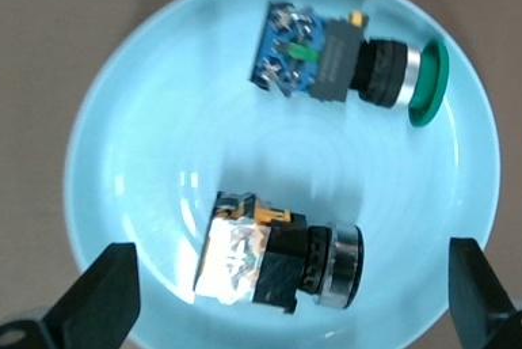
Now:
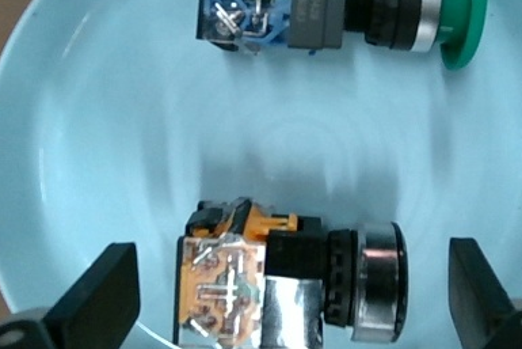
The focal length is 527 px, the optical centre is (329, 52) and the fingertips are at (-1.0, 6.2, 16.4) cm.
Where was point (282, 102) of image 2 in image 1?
[291, 128]
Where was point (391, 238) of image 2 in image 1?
[354, 236]
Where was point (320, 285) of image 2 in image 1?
[302, 262]
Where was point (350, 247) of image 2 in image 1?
[325, 239]
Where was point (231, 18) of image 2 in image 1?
[274, 71]
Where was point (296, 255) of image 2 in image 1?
[288, 239]
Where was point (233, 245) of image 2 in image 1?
[247, 226]
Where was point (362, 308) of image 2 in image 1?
[328, 282]
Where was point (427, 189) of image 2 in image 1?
[382, 204]
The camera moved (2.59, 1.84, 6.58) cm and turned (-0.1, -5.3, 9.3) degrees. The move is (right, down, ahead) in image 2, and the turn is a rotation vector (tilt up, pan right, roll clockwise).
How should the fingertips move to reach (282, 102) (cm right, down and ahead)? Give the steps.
In image 1: (291, 128)
Lens distortion: small
With the camera's turn undone = (291, 128) rotated by (0.1, 5.3, -9.3) degrees = (352, 128)
Disparity in x = 352 - 282 = 70 px
Pixels from centre = 352 - 329 = 23 px
Depth = (focal length * move right - pixels from centre * move ahead) / disparity = (527 * 2.59 - 23 * 6.58) / 70 = (1364.93 - 151.34) / 70 = 1213.59 / 70 = 17.3 cm
Right of the camera = (x - centre x) * depth / focal length = (282 - 329) * 17.3 / 527 = -1.5 cm
Down from the camera = (y - centre y) * depth / focal length = (102 - 52) * 17.3 / 527 = 1.6 cm
Offset = (right, down, depth) - fingertips = (-1.5, 1.6, 17.3) - (-1.0, 6.2, 16.4) = (-0.5, -4.6, 0.9) cm
Between the fingers? no
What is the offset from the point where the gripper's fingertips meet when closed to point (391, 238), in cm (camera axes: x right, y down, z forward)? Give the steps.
In image 1: (354, 236)
Lens distortion: small
With the camera's turn undone = (354, 236) rotated by (0.1, 5.3, -9.3) degrees = (433, 227)
Disparity in x = 433 - 391 = 42 px
Pixels from centre = 433 - 329 = 104 px
Depth = (focal length * move right - pixels from centre * move ahead) / disparity = (527 * 2.59 - 104 * 6.58) / 42 = (1364.93 - 684.32) / 42 = 680.61 / 42 = 16.2 cm
Right of the camera = (x - centre x) * depth / focal length = (391 - 329) * 16.2 / 527 = 1.9 cm
Down from the camera = (y - centre y) * depth / focal length = (238 - 52) * 16.2 / 527 = 5.7 cm
Offset = (right, down, depth) - fingertips = (1.9, 5.7, 16.2) - (-1.0, 6.2, 16.4) = (2.9, -0.5, -0.2) cm
Between the fingers? maybe
